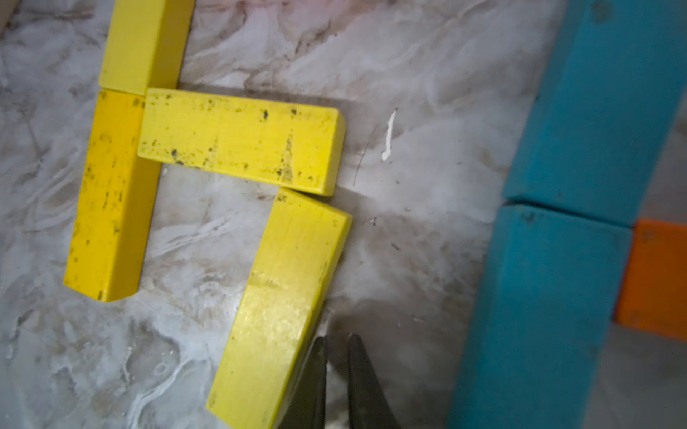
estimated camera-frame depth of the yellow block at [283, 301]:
8.9cm
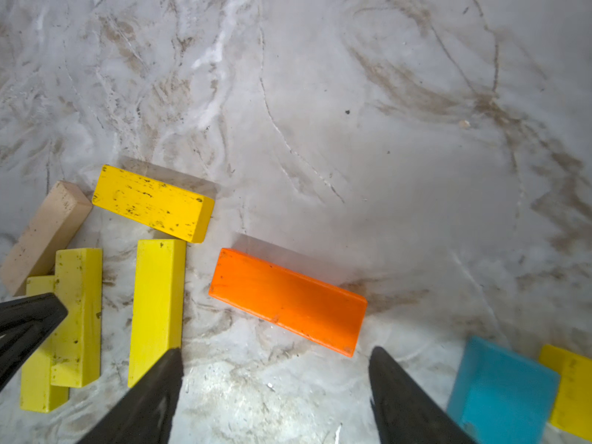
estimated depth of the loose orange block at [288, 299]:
14.2cm
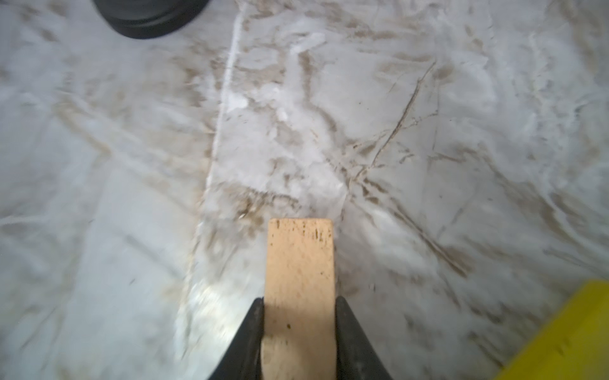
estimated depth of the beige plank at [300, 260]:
9.3cm
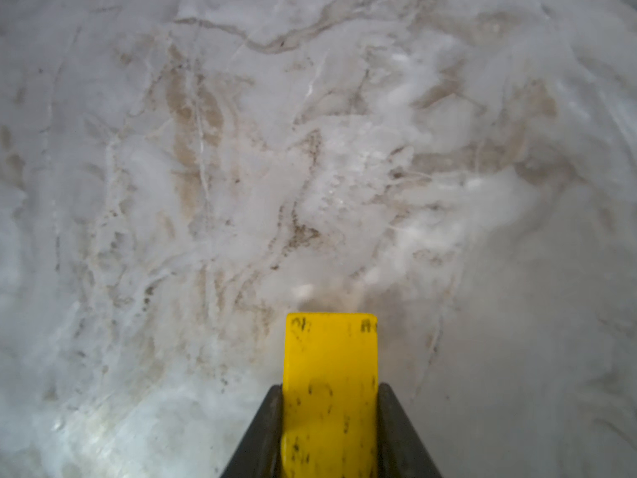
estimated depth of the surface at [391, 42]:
12.9cm
